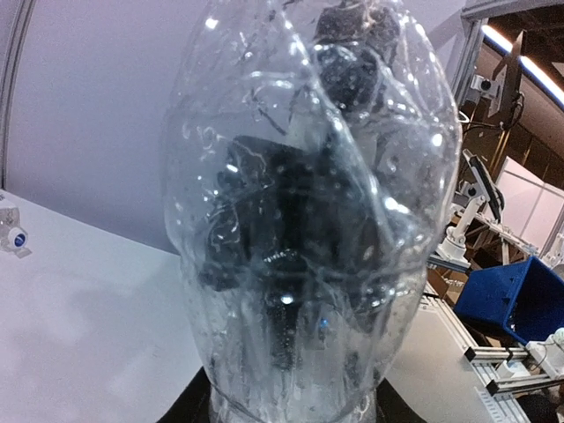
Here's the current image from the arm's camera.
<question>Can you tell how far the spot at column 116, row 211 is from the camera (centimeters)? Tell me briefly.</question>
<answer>The camera sees the spot at column 116, row 211 at a depth of 60.3 cm.</answer>
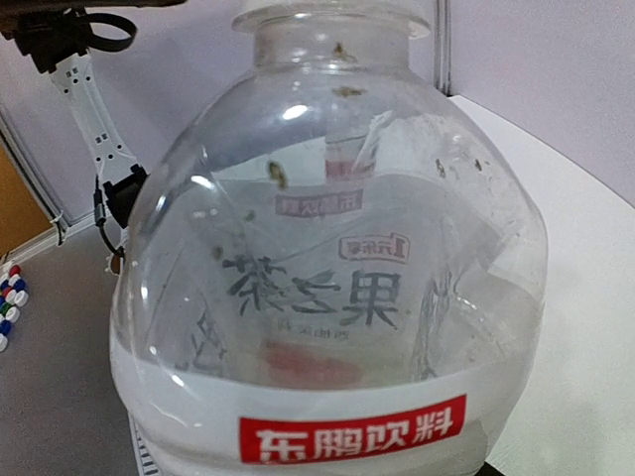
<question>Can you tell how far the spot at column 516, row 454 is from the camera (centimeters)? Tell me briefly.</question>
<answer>The camera sees the spot at column 516, row 454 at a depth of 24.1 cm.</answer>
